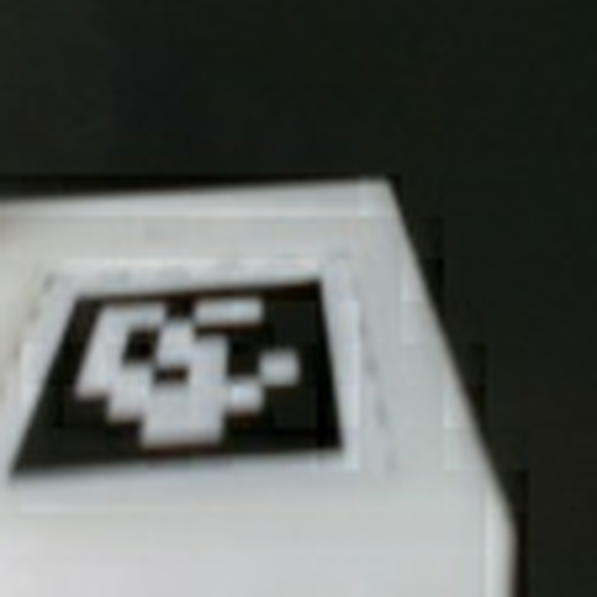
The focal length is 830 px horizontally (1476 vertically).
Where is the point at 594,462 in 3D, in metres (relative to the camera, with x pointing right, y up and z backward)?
(0.058, -0.018, -0.165)

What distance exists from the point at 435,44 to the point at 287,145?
1.12 inches

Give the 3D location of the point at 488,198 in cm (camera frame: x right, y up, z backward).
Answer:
(3.5, 1.1, -15.6)

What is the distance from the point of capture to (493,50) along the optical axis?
5.94 inches

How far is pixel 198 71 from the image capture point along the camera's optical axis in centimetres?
15.0

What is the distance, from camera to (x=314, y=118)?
152 mm

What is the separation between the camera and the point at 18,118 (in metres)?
0.151

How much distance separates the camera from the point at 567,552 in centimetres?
16.9

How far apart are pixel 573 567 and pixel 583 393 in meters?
0.021

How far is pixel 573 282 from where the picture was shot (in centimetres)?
15.9

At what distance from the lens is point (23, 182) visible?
153 mm

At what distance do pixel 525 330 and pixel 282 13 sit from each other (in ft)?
0.188

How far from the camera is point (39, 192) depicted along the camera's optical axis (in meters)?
0.153

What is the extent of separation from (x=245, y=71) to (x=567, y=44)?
5.8cm

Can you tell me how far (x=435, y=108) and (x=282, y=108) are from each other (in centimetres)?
2.8

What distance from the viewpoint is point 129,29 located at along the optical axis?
14.9 centimetres

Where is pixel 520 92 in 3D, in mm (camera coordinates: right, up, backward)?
(40, 21, -152)
